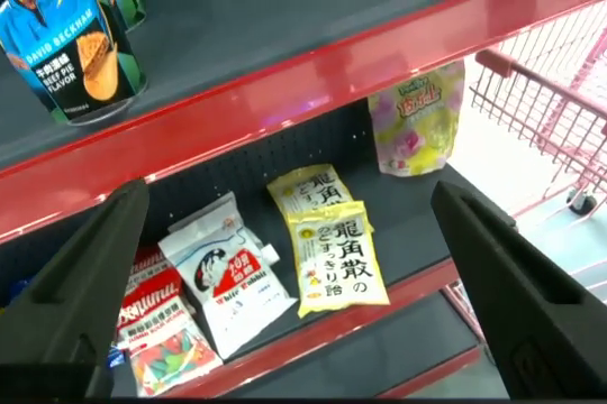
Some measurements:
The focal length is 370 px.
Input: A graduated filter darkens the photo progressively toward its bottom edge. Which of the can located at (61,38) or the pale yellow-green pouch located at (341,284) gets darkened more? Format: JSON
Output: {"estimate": "the pale yellow-green pouch"}
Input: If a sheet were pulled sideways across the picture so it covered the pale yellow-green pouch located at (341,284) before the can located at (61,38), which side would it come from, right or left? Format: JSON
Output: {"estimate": "right"}
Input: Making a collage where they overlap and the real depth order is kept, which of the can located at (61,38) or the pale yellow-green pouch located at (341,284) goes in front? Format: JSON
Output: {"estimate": "the can"}
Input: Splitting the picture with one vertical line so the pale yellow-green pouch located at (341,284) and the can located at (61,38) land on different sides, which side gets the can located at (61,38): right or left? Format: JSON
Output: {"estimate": "left"}
